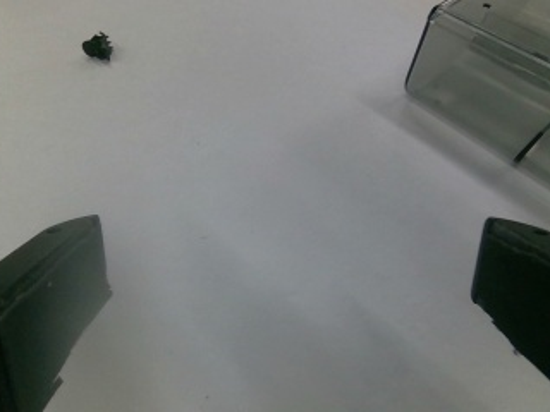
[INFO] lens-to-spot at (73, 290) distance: 73 millimetres
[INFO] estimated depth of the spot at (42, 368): 62 millimetres
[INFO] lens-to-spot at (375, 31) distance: 225 millimetres
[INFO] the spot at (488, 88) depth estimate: 164 millimetres
